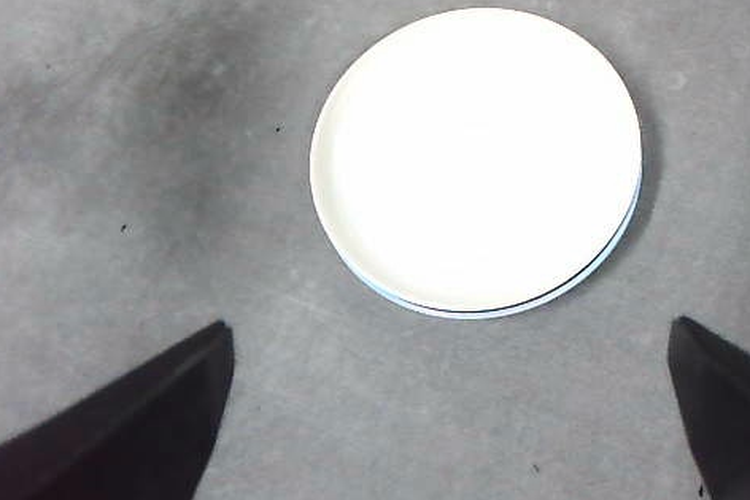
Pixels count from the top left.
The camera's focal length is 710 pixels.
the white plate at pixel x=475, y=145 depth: 47.0 cm
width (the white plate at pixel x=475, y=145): 20.8 cm
